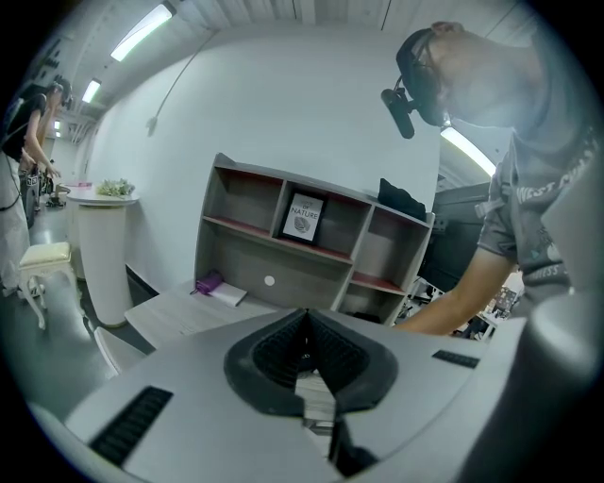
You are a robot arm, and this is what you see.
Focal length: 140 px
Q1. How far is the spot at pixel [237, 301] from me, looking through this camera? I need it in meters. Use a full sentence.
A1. Seen from the camera, the spot at pixel [237, 301] lies at a depth of 0.570 m.

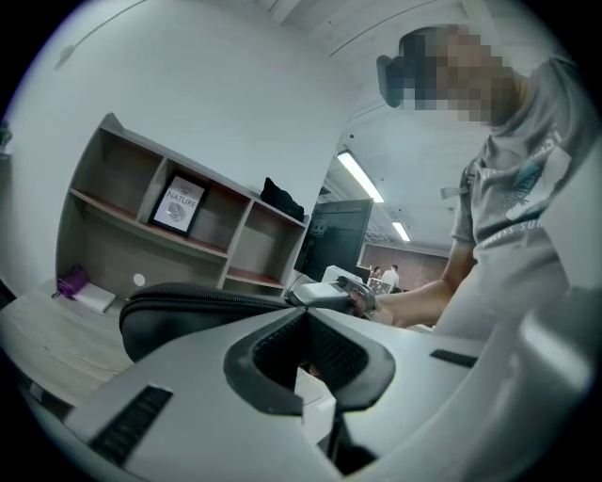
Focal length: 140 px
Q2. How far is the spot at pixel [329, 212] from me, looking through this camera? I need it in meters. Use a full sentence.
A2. Seen from the camera, the spot at pixel [329, 212] lies at a depth of 1.223 m.

